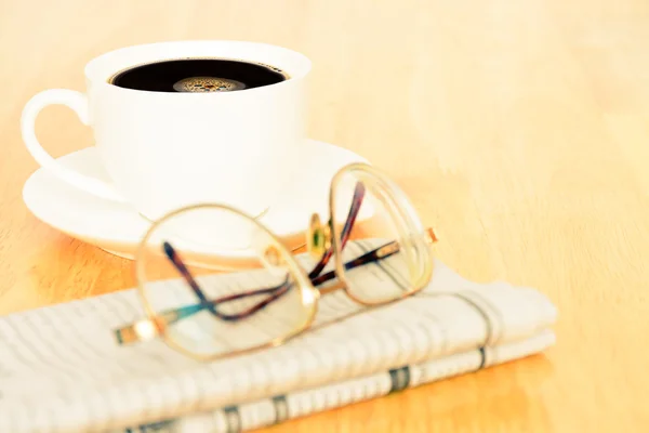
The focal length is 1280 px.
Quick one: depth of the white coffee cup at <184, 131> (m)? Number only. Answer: 0.523
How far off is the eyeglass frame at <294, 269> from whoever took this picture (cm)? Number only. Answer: 46.3
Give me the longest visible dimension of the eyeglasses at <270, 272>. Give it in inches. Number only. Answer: 4.9
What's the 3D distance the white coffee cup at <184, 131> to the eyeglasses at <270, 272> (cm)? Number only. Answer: 7.9
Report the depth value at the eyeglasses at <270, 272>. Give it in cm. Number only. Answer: 48.2
